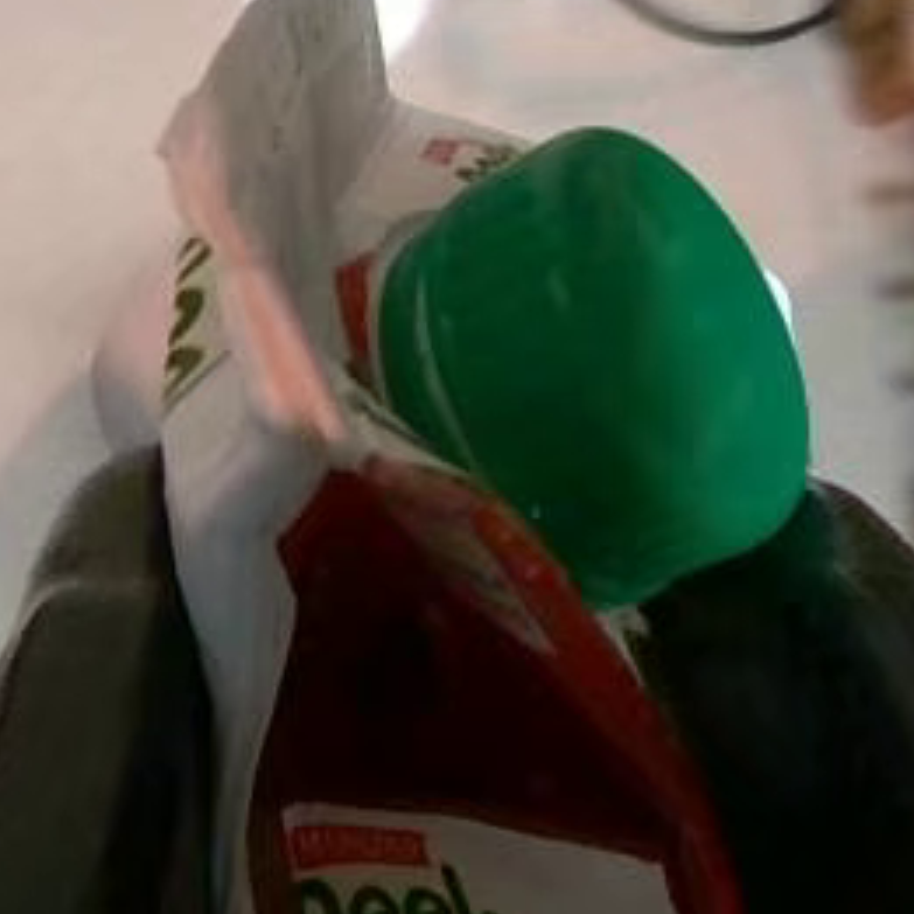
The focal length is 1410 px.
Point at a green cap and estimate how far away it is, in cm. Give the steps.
Position in the image: (586, 344)
Endpoints: (455, 205), (777, 527)
Size in the image = √((777 − 455)² + (527 − 205)²) = 455 px
Actual size ≈ 2.5 cm
Distance = focal length × actual size / size in the image = 1410 × 2.5 / 455 = 7.7 cm
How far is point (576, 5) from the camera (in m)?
0.70
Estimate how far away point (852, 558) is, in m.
0.07
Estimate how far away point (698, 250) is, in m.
0.07
